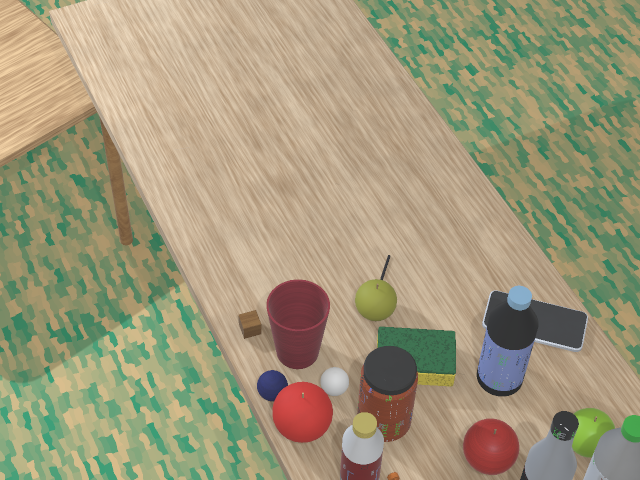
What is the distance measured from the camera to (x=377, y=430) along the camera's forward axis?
60.36 inches

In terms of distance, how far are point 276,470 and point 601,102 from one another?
50.60 inches

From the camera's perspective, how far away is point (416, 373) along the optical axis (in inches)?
61.90

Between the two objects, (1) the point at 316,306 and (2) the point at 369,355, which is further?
(1) the point at 316,306

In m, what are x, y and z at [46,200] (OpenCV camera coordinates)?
(-0.622, -0.090, 2.782)

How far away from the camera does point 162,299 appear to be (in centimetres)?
261.5

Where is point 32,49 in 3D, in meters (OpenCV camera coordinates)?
(-0.570, -0.378, 2.425)

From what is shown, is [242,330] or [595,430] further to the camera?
[242,330]

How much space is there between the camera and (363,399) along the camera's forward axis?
160.3cm

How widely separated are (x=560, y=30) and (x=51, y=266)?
1.449 metres

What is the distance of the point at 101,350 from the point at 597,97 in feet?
4.508

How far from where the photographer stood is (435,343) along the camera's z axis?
1.715 metres

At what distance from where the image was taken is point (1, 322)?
8.428 feet

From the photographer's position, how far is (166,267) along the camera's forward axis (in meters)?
2.669

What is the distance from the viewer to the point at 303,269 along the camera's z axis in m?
1.839

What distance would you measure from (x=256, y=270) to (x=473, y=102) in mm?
1323

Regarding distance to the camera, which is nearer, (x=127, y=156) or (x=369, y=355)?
(x=369, y=355)
